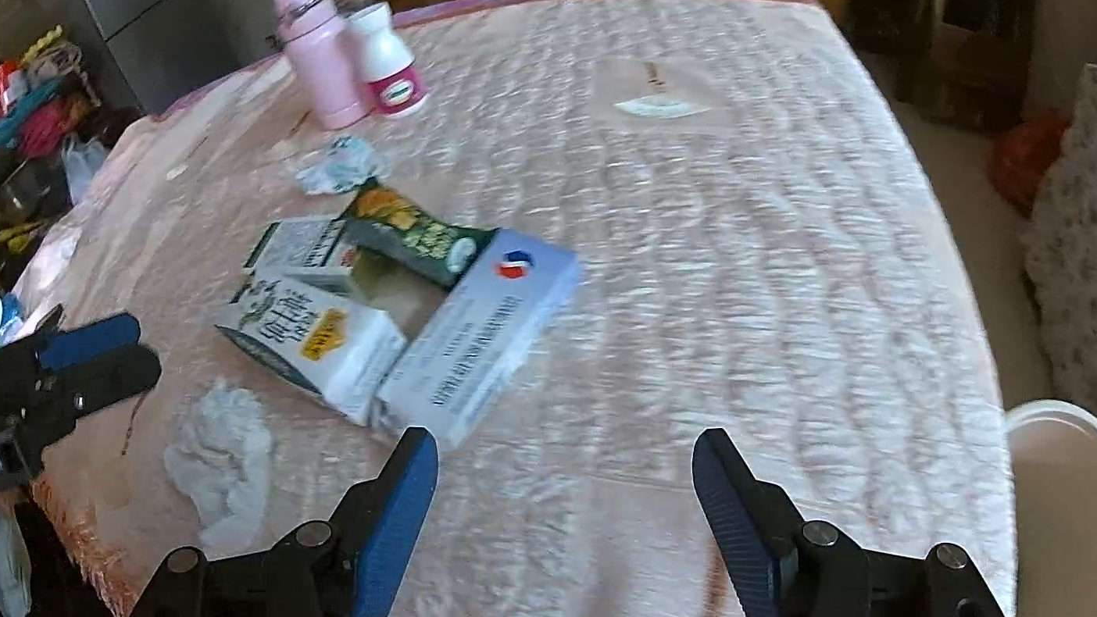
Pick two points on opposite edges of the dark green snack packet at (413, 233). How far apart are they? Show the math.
Real size ≈ 3.1 cm
Edges: (400, 264), (424, 210)
Size in the image = √((424 - 400)² + (264 - 210)²) = 59 px
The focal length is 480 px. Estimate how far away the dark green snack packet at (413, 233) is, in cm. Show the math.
Distance from the camera = focal length × real size / size in the image = 480 × 3.1 / 59 = 25.2 cm
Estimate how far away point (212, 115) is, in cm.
62.6
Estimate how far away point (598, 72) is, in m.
0.390
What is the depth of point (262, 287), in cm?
23.7
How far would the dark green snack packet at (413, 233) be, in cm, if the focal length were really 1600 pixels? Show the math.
Distance from the camera = focal length × real size / size in the image = 1600 × 3.1 / 59 = 84.1 cm
